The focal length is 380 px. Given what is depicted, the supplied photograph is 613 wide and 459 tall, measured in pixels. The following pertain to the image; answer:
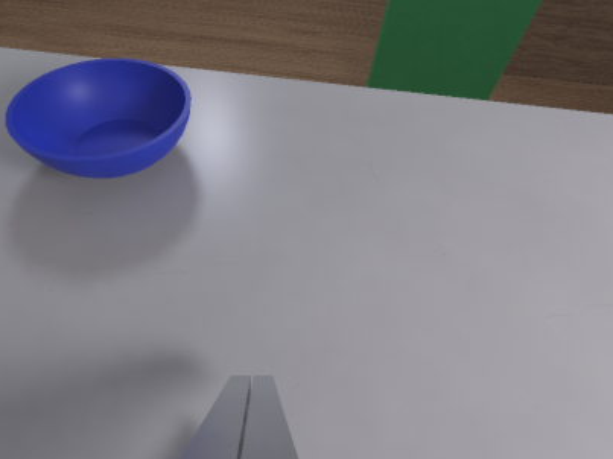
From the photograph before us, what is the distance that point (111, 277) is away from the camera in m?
0.167

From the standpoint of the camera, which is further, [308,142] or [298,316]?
[308,142]

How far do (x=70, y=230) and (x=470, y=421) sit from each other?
192 mm

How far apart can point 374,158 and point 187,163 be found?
112 mm

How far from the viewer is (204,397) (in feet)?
0.466

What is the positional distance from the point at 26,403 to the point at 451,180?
9.00 inches

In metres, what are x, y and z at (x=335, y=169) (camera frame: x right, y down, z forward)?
(0.017, -0.036, 0.226)

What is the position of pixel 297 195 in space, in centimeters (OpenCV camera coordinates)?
(-0.5, -1.9, 21.0)

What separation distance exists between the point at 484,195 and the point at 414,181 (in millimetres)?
40

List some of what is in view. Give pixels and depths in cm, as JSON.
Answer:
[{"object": "bowl", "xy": [101, 116], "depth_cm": 22.4}]

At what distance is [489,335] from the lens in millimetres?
171

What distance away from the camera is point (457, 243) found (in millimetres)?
200

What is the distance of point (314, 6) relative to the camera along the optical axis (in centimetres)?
189.6

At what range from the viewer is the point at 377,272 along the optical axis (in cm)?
18.4

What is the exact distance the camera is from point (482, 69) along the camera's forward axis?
1.217 m

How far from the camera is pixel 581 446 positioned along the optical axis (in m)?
0.148
